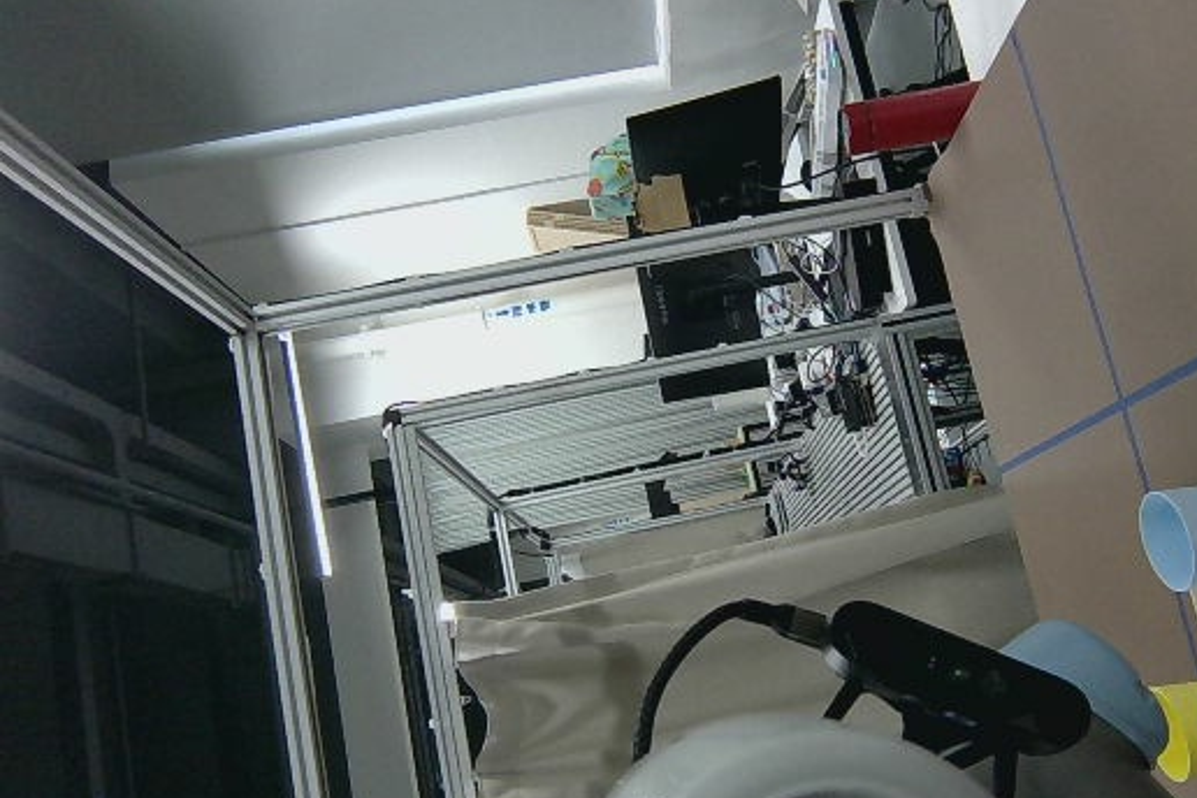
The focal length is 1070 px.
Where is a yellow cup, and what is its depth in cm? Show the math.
Position in the image: (1188, 762)
Opposite edges: (1181, 682), (1190, 775)
Size in the image = sqrt((1190 - 1181)^2 + (775 - 682)^2) = 93 px
Actual size ≈ 7.2 cm
Depth = focal length * actual size / size in the image = 1070 * 7.2 / 93 = 82.8 cm
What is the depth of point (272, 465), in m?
1.35
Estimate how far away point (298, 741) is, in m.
1.30
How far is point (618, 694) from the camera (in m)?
1.91
